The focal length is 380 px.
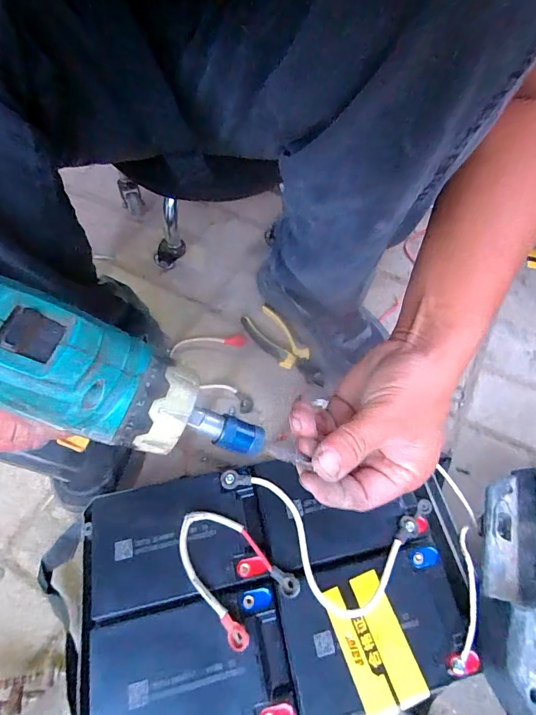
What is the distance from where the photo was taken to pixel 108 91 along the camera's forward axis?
0.29 m

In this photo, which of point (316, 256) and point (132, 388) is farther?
point (316, 256)

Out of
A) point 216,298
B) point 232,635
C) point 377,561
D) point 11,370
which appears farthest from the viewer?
point 216,298

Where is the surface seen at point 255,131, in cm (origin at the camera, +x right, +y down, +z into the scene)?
(-1.1, -20.0, 33.4)

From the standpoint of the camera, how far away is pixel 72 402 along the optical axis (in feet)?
0.50

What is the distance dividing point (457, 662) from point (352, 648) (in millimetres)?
83

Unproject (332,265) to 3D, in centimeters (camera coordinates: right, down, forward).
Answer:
(5.8, -8.2, 33.8)

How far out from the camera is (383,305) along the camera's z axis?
0.61 m

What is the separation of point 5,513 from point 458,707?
20.32 inches

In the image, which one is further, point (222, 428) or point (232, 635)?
point (232, 635)

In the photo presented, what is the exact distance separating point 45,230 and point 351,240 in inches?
8.87

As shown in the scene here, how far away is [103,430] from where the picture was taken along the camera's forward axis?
162mm

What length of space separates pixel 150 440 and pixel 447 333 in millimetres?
193

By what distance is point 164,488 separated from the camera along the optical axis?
0.36 metres

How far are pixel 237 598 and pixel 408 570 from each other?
0.488 ft

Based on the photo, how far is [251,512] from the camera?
352 millimetres

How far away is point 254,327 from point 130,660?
1.298 feet

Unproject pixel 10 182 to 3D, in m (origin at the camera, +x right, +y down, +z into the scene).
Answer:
(-0.158, -0.107, 0.232)

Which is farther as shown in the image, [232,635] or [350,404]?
[232,635]

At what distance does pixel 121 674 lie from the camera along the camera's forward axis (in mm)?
288

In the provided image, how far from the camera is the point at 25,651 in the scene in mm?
379

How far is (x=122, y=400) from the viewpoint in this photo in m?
0.16

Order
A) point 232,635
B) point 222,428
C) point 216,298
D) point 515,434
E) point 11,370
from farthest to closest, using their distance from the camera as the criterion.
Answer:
point 216,298 > point 515,434 > point 232,635 > point 222,428 > point 11,370
